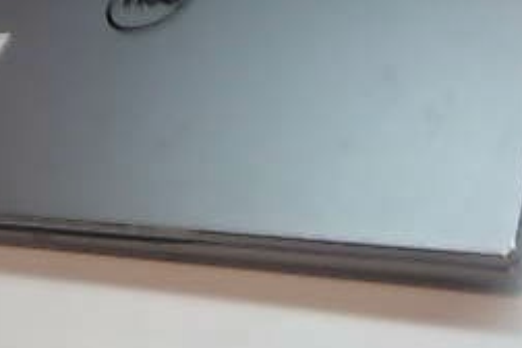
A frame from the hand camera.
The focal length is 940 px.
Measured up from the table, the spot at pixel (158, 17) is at 19mm.
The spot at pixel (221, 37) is 19mm above the table.
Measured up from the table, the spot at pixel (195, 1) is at 20mm.
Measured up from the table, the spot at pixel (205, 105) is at 19mm.
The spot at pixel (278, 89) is 19mm above the table.
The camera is 232mm above the table.
